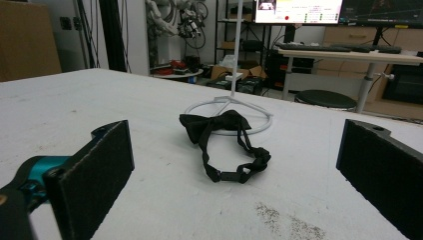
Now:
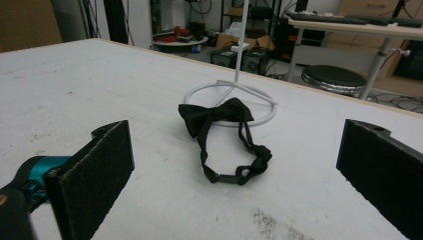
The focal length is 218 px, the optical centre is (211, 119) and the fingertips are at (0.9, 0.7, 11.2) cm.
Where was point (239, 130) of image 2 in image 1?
[238, 136]
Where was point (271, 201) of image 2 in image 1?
[273, 196]
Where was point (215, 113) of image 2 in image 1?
[215, 122]
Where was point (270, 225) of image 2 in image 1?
[274, 216]
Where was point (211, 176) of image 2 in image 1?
[214, 175]
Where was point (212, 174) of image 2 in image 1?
[215, 172]
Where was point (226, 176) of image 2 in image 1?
[228, 173]
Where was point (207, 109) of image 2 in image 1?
[206, 118]
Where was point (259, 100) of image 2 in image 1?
[255, 112]
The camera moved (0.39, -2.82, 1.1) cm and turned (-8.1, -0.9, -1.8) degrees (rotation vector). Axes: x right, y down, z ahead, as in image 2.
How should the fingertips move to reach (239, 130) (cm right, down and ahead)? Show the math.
In image 1: (238, 136)
Lens distortion: small
Without the rotation = (238, 136) rotated by (8.1, 0.9, 1.8) degrees = (241, 106)
Disparity in y = 106 - 130 = -24 px
Pixels from centre = 106 - 119 = -13 px
Depth = (focal length * move down - pixels from centre * move ahead) / disparity = (218 * (-2.82) - (-13) * 1.1) / (-24) = (-614.76 - (-14.3)) / (-24) = -600.46 / (-24) = 25.0 cm
Right of the camera = (x - centre x) * depth / focal length = (239 - 211) * 25.0 / 218 = 3.2 cm
Down from the camera = (y - centre y) * depth / focal length = (130 - 119) * 25.0 / 218 = 1.3 cm
Offset = (right, down, depth) - fingertips = (3.2, 1.3, 25.0) - (0.9, 0.7, 11.2) = (2.3, 0.6, 13.8) cm
If I closed now, would that point be between the fingertips? no
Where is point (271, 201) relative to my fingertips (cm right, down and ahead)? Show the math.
In image 1: (273, 196)
Lens distortion: small
Without the rotation = (273, 196) rotated by (8.1, 0.9, 1.8) degrees = (272, 165)
Disparity in y = 165 - 201 = -36 px
Pixels from centre = 165 - 119 = 46 px
Depth = (focal length * move down - pixels from centre * move ahead) / disparity = (218 * (-2.82) - 46 * 1.1) / (-36) = (-614.76 - 50.6) / (-36) = -665.36 / (-36) = 18.5 cm
Right of the camera = (x - centre x) * depth / focal length = (271 - 211) * 18.5 / 218 = 5.1 cm
Down from the camera = (y - centre y) * depth / focal length = (201 - 119) * 18.5 / 218 = 7.0 cm
Offset = (right, down, depth) - fingertips = (5.1, 7.0, 18.5) - (0.9, 0.7, 11.2) = (4.2, 6.3, 7.3) cm
If I closed now, would that point be between the fingertips? no
